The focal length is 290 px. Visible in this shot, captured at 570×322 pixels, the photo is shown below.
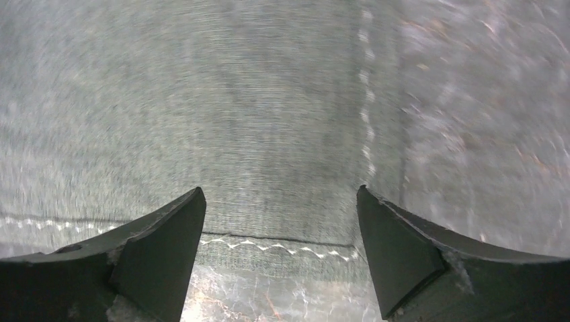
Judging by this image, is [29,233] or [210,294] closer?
[210,294]

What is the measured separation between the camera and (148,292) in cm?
8.8

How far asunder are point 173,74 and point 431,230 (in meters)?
0.185

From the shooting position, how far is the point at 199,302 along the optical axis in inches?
8.86

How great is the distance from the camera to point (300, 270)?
0.203 m

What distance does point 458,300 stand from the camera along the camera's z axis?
64 millimetres

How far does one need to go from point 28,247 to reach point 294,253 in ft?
0.787

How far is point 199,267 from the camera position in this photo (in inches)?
8.67

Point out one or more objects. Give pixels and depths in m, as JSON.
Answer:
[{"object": "cloth", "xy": [236, 121], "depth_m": 0.196}]

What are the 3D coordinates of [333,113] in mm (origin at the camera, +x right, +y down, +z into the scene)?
(31, -30, 182)

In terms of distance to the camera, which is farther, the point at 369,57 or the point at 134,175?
the point at 134,175

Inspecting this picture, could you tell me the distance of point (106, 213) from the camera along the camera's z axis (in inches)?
9.11

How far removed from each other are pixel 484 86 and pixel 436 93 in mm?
25

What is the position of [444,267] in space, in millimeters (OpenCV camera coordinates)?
(39, 25, 69)

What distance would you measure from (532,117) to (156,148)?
0.780 ft

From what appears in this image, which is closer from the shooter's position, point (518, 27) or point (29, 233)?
point (518, 27)

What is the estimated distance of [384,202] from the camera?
11.8 centimetres

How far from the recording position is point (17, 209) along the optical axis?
25.1 centimetres
